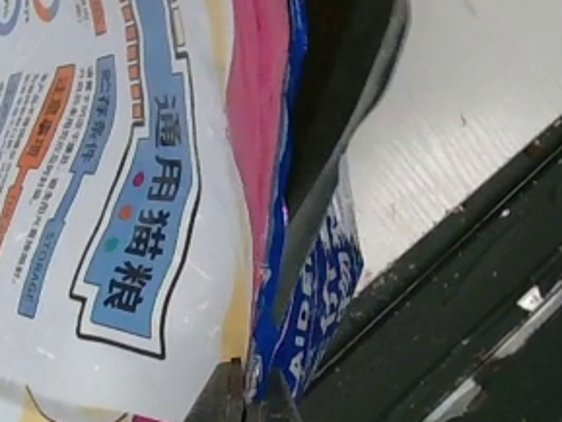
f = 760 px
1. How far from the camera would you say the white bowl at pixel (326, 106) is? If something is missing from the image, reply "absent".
absent
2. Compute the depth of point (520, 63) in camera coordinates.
46.1 cm.
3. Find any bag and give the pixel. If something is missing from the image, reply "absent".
(76, 144)
